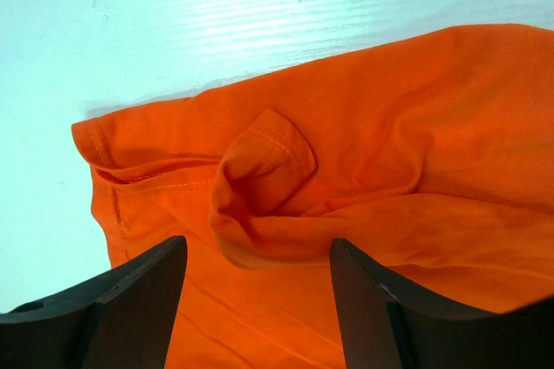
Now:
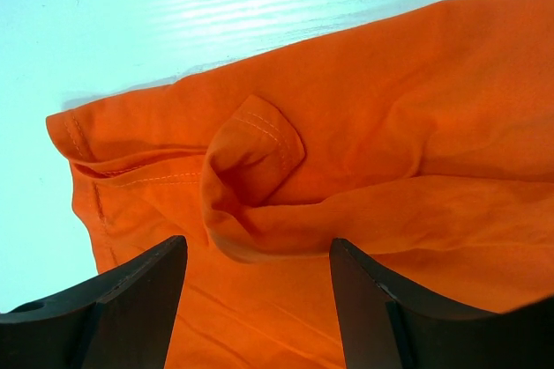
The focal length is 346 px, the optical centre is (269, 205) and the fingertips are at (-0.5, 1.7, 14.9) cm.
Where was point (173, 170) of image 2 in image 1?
[189, 178]
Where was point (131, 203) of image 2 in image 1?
[148, 209]
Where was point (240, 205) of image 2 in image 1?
[248, 213]
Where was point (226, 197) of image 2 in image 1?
[234, 204]
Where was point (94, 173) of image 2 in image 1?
[115, 179]
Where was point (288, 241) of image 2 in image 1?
[292, 249]
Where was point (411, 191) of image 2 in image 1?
[408, 208]
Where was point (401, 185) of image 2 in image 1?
[400, 201]
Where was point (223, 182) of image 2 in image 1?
[233, 190]
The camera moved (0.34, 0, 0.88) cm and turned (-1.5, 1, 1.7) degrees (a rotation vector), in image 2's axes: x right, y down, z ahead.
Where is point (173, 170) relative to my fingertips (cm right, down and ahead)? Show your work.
Same point in image 1: (189, 178)
Lens distortion: small
Without the rotation = (189, 178) rotated by (1.5, -1, -1.7) degrees = (182, 171)
Disparity in x = 182 - 173 = 9 px, too small to triangulate
Estimated depth ~ 21.2 cm
Right of the camera = (x - centre x) * depth / focal length = (173 - 269) * 21.2 / 346 = -5.9 cm
Down from the camera = (y - centre y) * depth / focal length = (170 - 205) * 21.2 / 346 = -2.1 cm
Offset = (right, down, depth) - fingertips = (-5.9, -2.1, 21.2) - (-0.5, 1.7, 14.9) = (-5.4, -3.8, 6.3) cm
If I closed now, would that point be between the fingertips? no
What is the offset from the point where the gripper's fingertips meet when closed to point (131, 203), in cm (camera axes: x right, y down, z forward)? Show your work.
Same point in image 1: (148, 209)
Lens distortion: small
Without the rotation = (148, 209) rotated by (1.5, -1, -1.7) degrees = (141, 204)
Disparity in x = 141 - 131 = 10 px
Pixels from centre = 141 - 269 = -128 px
Depth = (focal length * move right - pixels from centre * move ahead) / disparity = (346 * 0.34 - (-128) * 0.88) / 10 = (117.64 - (-112.64)) / 10 = 230.28 / 10 = 23.0 cm
Right of the camera = (x - centre x) * depth / focal length = (131 - 269) * 23.0 / 346 = -9.2 cm
Down from the camera = (y - centre y) * depth / focal length = (203 - 205) * 23.0 / 346 = -0.1 cm
Offset = (right, down, depth) - fingertips = (-9.2, -0.1, 23.0) - (-0.5, 1.7, 14.9) = (-8.7, -1.8, 8.1) cm
If I closed now, would that point be between the fingertips? no
